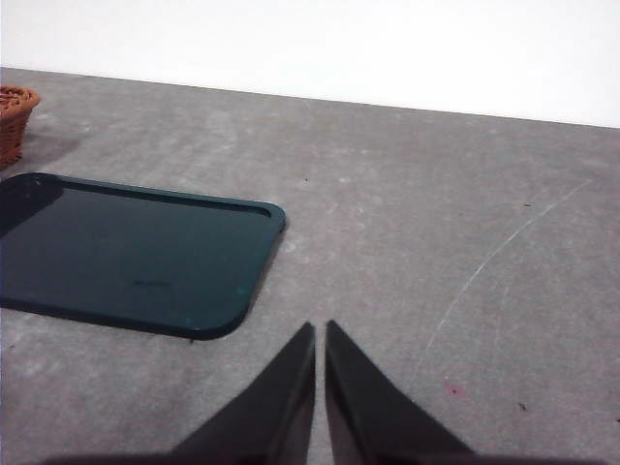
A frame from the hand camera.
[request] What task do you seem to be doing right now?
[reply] It isn't clear from this one photo, as I'm not visibly holding or moving anything.
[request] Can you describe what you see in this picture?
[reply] A dark green tray lies on a mottled grey surface, with part of a reddish-brown woven basket at the left edge, a pale background behind, and a dark blurry shape in front at the bottom.
[request] Quick one: point (130, 27) or the tray at pixel (125, 251), which is farther out from the camera?
[reply] point (130, 27)
[request] what is distance of point (331, 416) to the camera
[reply] approximately 10.7 cm
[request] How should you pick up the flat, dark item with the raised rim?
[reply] Grip it by its raised rim and keep it level while lifting.
